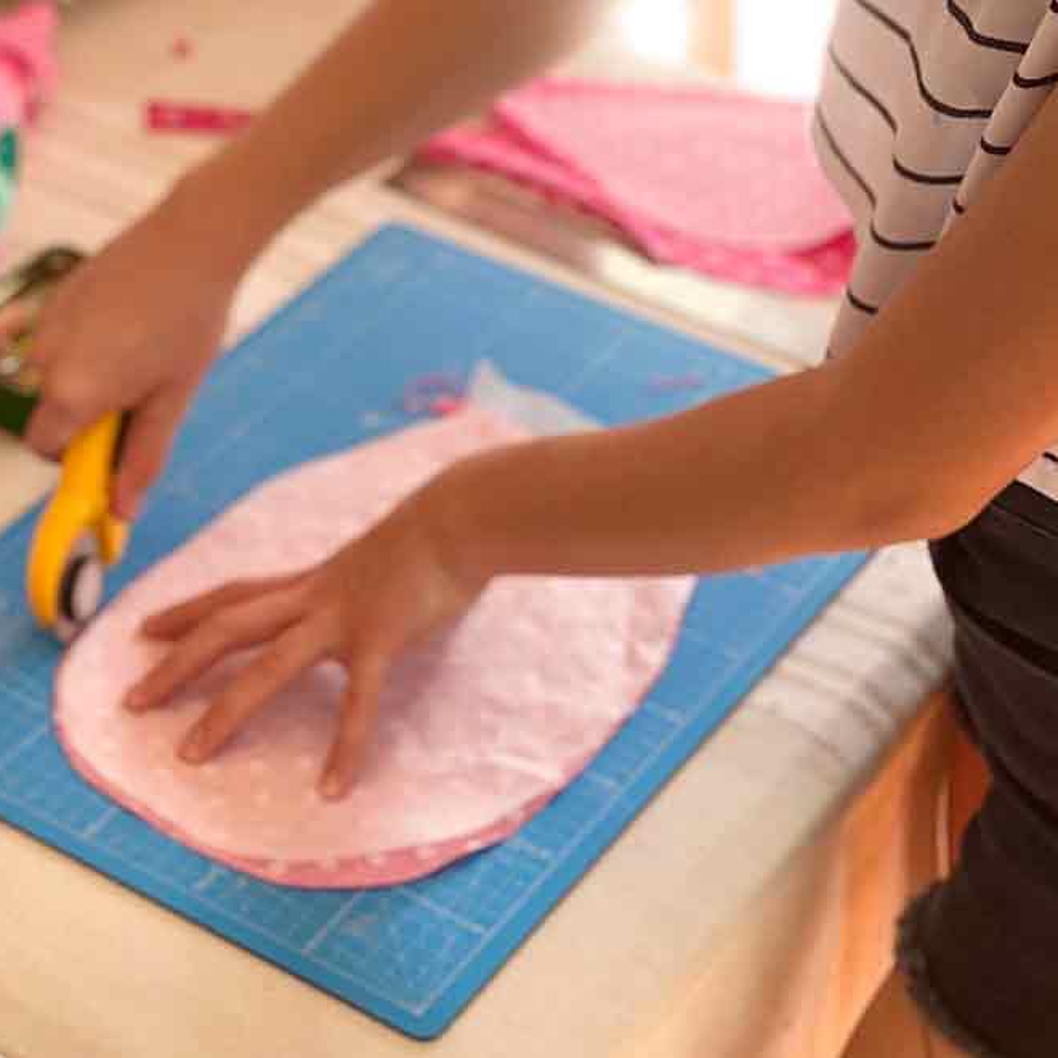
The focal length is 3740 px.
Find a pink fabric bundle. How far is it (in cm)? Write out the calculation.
Pixel: (677, 175)
Opposite edges: (430, 141), (850, 230)
Span in the image = sqrt((850 - 430)^2 + (230 - 141)^2) = 429 px
Physical span: about 22.2 cm
Distance = focal length * physical span / span in the image = 3740 * 22.2 / 429 = 193.5 cm
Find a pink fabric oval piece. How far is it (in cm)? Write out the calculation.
Pixel: (436, 696)
Opposite edges: (61, 738), (674, 638)
Span in the image = sqrt((674 - 61)^2 + (738 - 638)^2) = 621 px
Physical span: about 26.3 cm
Distance = focal length * physical span / span in the image = 3740 * 26.3 / 621 = 158.4 cm
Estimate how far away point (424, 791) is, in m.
1.545
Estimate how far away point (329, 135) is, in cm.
166.1
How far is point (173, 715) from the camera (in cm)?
158.5
